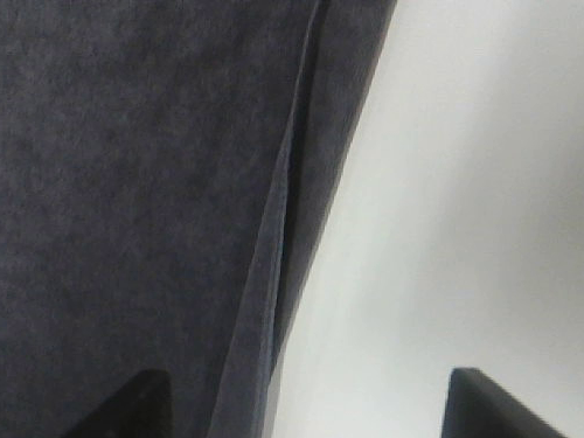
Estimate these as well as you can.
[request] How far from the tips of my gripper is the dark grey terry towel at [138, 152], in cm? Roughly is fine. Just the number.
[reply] 18
